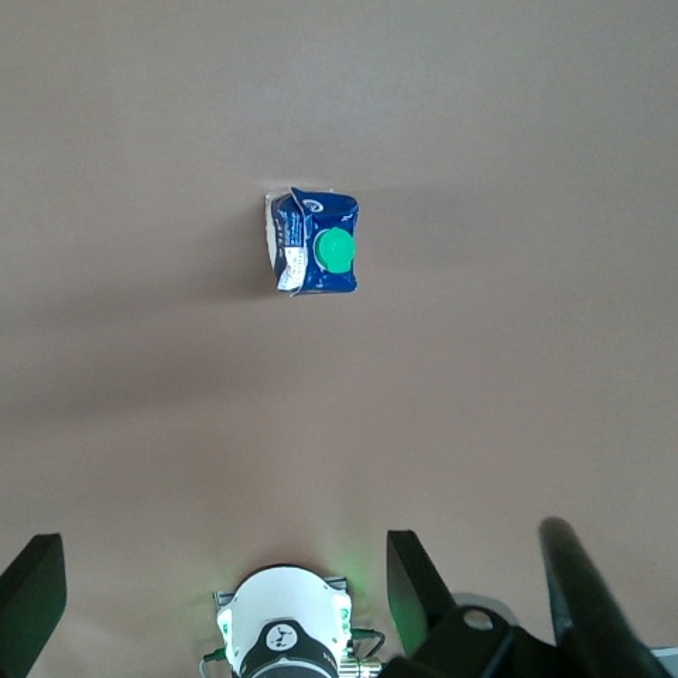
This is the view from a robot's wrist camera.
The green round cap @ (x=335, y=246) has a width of 3.0 centimeters.
